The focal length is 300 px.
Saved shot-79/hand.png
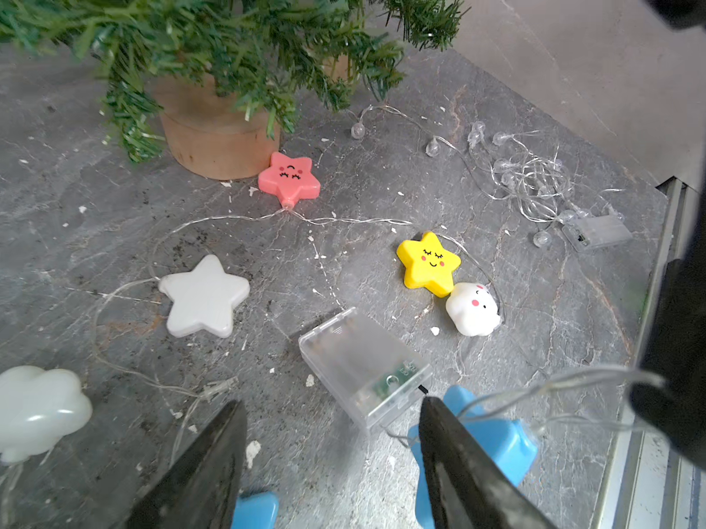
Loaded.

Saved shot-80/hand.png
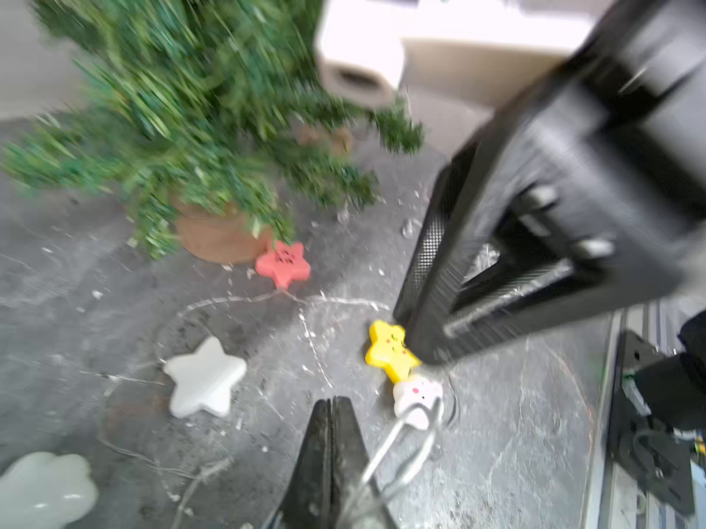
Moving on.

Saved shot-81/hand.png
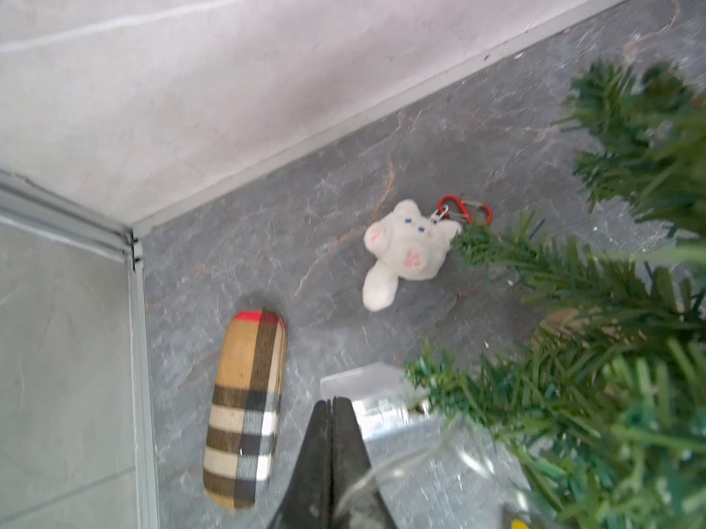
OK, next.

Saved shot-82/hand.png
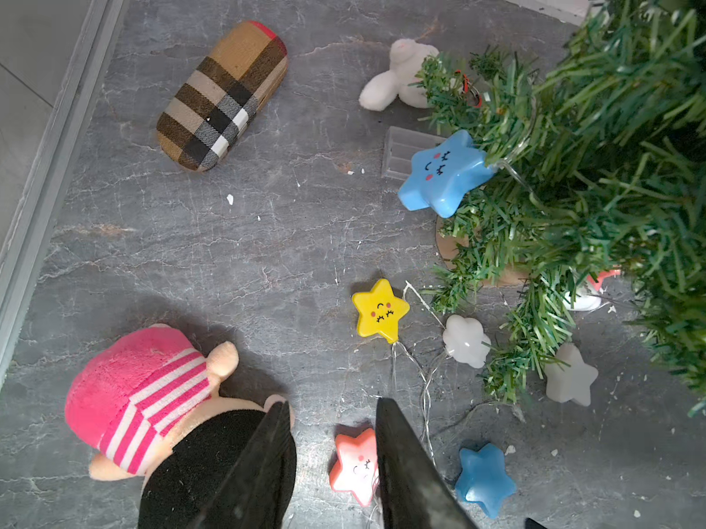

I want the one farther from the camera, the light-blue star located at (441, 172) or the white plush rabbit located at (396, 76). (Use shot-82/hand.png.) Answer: white plush rabbit
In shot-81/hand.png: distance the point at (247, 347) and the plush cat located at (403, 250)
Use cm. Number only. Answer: 17.0
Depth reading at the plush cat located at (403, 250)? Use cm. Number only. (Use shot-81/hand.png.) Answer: 26.7
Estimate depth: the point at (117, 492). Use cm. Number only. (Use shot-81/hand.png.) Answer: 33.0
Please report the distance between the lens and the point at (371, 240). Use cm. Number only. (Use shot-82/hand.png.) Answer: 32.1
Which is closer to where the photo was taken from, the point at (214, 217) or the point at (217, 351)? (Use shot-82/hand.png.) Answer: point at (217, 351)
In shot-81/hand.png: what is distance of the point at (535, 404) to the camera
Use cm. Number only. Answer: 13.6
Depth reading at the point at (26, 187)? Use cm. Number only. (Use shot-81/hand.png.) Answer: 30.5
